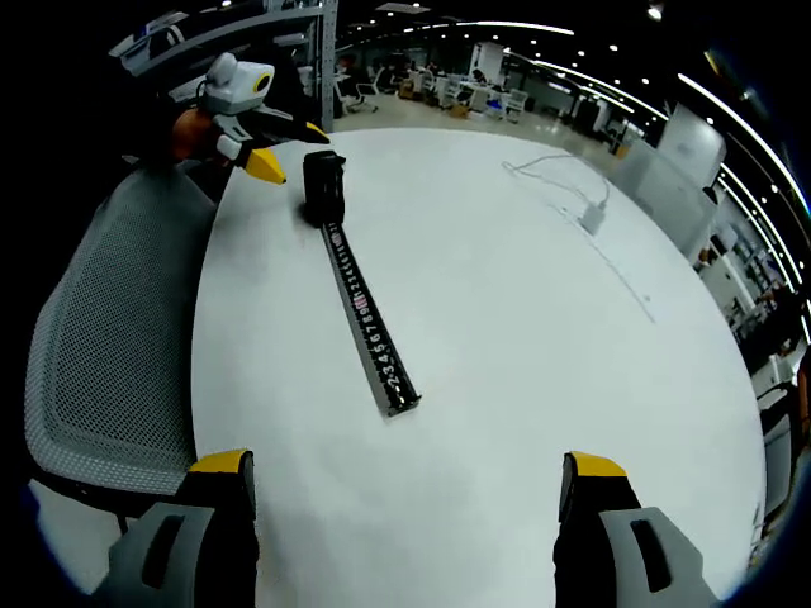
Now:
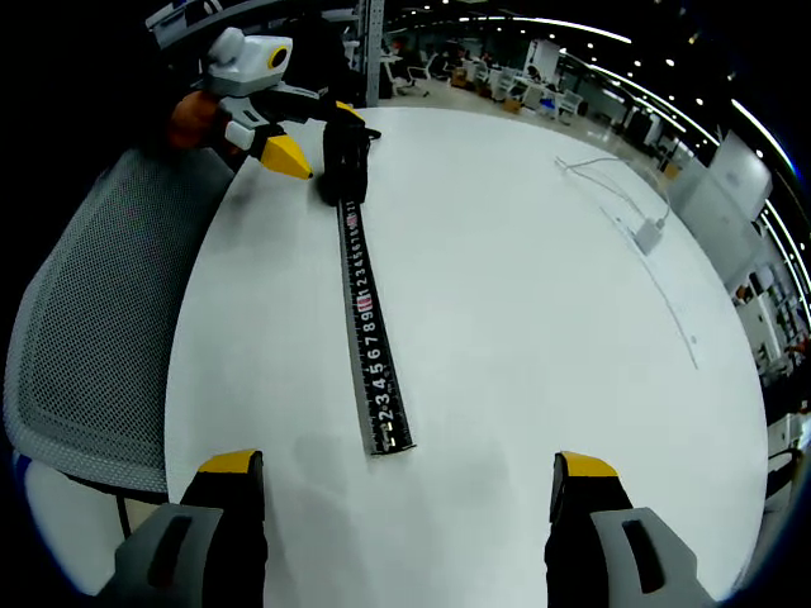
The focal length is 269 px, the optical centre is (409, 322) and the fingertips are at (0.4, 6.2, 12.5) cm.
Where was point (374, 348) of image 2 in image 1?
[375, 334]
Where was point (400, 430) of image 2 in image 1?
[407, 390]
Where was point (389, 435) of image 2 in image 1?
[399, 394]
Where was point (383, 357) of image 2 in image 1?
[383, 339]
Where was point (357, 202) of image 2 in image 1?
[338, 222]
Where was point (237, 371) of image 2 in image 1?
[258, 373]
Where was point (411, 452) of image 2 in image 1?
[417, 410]
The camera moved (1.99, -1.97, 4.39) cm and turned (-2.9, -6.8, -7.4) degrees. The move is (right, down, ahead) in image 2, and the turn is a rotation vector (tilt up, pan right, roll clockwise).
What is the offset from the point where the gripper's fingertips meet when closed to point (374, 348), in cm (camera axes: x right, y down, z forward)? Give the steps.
In image 1: (375, 334)
Lens distortion: small
Without the rotation = (375, 334) rotated by (2.9, 6.8, 7.4) degrees = (407, 318)
Disparity in x = 407 - 374 = 33 px
Pixels from centre = 407 - 409 = -2 px
Depth = (focal length · move right - pixels from centre · move ahead) / disparity = (269 · 1.99 - (-2) · 4.39) / 33 = (535.31 - (-8.78)) / 33 = 544.09 / 33 = 16.5 cm
Right of the camera = (x - centre x) · depth / focal length = (374 - 409) · 16.5 / 269 = -2.1 cm
Down from the camera = (y - centre y) · depth / focal length = (348 - 322) · 16.5 / 269 = 1.6 cm
From the fingertips = (right, down, depth) - fingertips = (-2.1, 1.6, 16.5) - (0.4, 6.2, 12.5) = (-2.5, -4.6, 4.0) cm
Is that point where the fingertips would close? no
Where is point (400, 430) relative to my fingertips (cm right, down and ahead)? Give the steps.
In image 1: (407, 390)
Lens distortion: small
Without the rotation = (407, 390) rotated by (2.9, 6.8, 7.4) degrees = (431, 377)
Disparity in y = 377 - 430 = -53 px
Pixels from centre = 377 - 322 = 55 px
Depth = (focal length · move down - pixels from centre · move ahead) / disparity = (269 · (-1.97) - 55 · 4.39) / (-53) = (-529.93 - 241.45) / (-53) = -771.38 / (-53) = 14.6 cm
Right of the camera ≈ -0.5 cm
Down from the camera ≈ 6.2 cm
From the fingertips = (right, down, depth) - fingertips = (-0.5, 6.2, 14.6) - (0.4, 6.2, 12.5) = (-0.9, 0.0, 2.1) cm
Is that point where the fingertips would close? no
